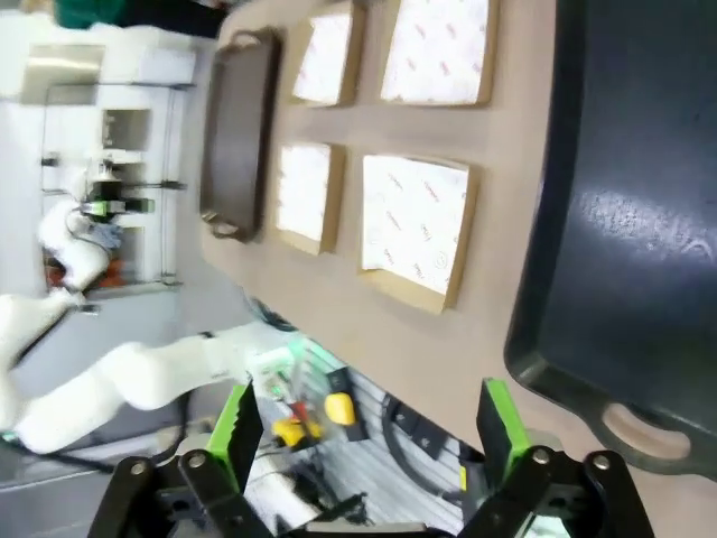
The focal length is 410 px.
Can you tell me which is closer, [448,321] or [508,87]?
[508,87]

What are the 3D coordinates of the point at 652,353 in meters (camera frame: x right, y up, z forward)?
(0.219, -0.057, 0.251)

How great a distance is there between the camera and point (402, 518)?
69.7 cm

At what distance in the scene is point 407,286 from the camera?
437mm

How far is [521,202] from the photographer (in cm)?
33.2

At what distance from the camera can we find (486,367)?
1.230 feet

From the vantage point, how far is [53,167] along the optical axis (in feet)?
9.212

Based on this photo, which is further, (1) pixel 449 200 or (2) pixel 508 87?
(1) pixel 449 200

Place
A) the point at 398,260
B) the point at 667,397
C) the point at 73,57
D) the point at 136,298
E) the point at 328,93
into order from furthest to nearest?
the point at 136,298 → the point at 73,57 → the point at 328,93 → the point at 398,260 → the point at 667,397

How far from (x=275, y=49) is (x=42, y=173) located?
3543mm

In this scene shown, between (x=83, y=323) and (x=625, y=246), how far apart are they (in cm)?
418.7

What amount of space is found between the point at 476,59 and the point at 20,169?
3979 millimetres

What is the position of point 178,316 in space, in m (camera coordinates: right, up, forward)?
(-1.892, -0.392, 3.850)

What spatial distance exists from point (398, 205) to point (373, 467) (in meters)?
0.549

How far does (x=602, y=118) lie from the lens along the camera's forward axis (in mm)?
261

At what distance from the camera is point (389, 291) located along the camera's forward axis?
433 millimetres

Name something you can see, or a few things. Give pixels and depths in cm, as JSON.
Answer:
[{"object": "black tray", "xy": [627, 224], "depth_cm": 25.9}]

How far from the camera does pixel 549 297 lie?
316 millimetres
